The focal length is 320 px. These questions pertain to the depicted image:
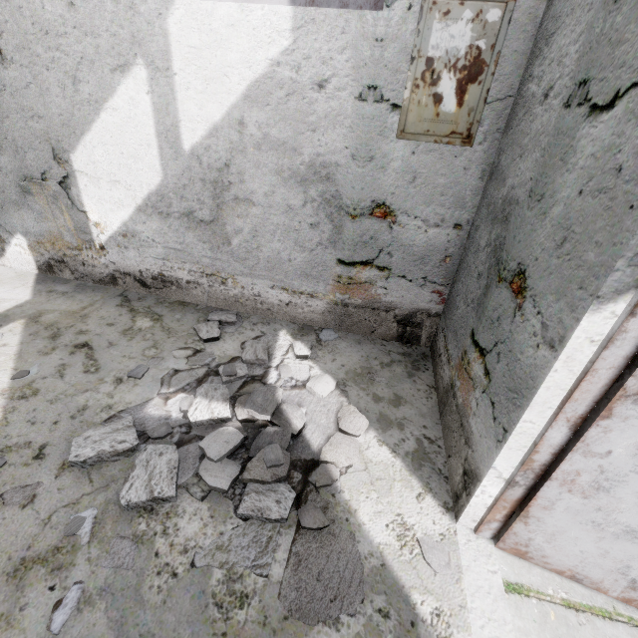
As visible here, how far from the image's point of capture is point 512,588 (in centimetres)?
172

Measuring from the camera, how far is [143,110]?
279cm

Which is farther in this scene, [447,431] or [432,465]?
[447,431]

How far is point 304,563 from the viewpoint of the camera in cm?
163

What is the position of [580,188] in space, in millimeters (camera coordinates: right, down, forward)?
(1052, -523, 1282)

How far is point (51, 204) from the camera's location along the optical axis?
3.47 m

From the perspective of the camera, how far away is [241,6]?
2.29 m

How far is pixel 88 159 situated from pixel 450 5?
3.31 metres

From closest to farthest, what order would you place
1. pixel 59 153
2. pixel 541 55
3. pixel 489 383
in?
1. pixel 489 383
2. pixel 541 55
3. pixel 59 153

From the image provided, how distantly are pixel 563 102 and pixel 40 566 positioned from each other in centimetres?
338

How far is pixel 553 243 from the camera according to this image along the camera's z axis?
1.40m

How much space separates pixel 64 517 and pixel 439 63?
11.9 ft

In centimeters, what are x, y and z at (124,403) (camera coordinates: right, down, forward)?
(-147, 64, 241)

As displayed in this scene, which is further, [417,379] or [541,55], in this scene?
[417,379]

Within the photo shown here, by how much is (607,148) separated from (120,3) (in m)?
3.38

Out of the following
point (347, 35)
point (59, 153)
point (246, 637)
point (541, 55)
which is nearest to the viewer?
point (246, 637)

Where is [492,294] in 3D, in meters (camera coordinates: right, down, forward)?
(1.07, -0.15, 1.97)

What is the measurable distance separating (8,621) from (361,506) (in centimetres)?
169

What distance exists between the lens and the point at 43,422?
7.25 feet

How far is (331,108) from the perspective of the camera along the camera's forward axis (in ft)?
8.18

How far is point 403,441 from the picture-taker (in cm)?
235

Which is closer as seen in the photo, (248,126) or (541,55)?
(541,55)

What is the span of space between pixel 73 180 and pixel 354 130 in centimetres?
289
